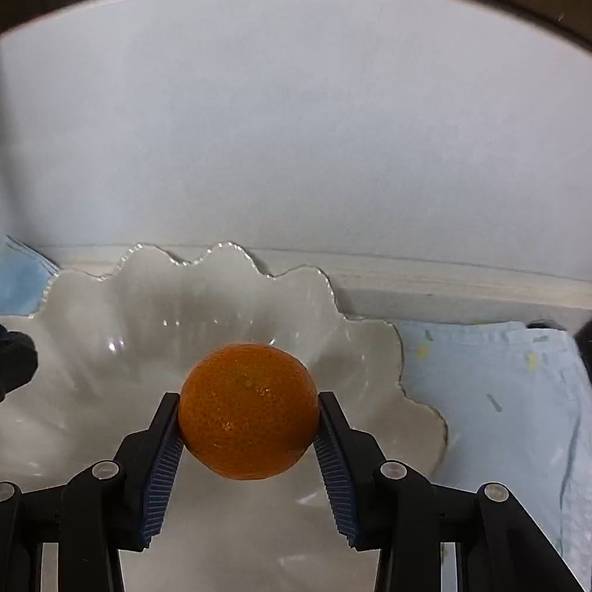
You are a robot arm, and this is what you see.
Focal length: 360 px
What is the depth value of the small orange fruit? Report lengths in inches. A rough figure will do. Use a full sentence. The small orange fruit has a depth from the camera of 4 inches.
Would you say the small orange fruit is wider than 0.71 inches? yep
